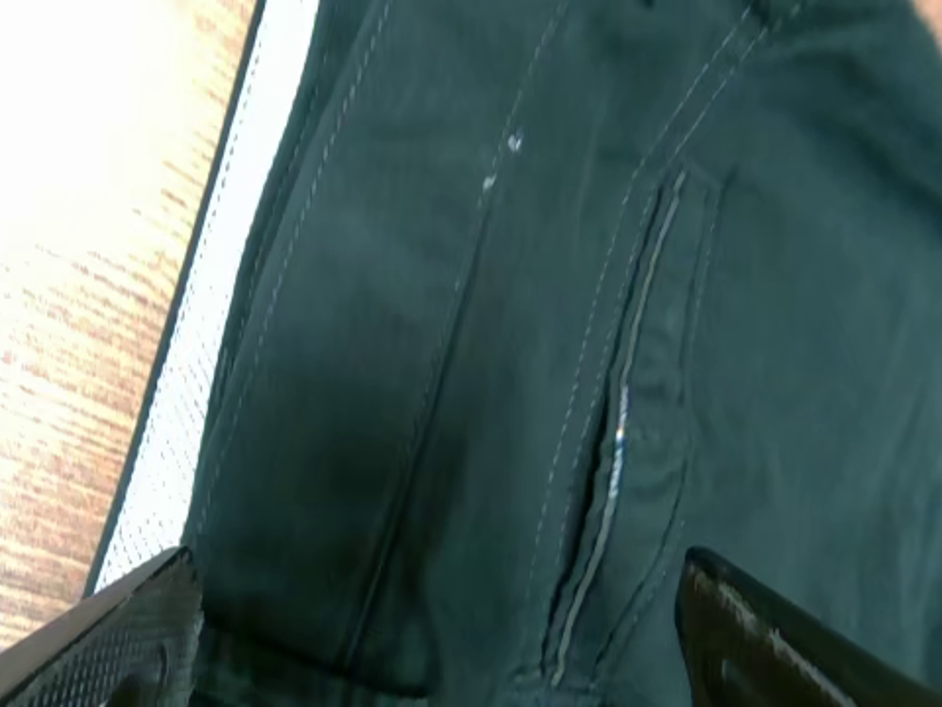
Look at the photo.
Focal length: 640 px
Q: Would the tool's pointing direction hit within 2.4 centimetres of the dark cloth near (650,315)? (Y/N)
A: N.
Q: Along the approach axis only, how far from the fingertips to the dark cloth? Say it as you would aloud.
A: Nine centimetres.
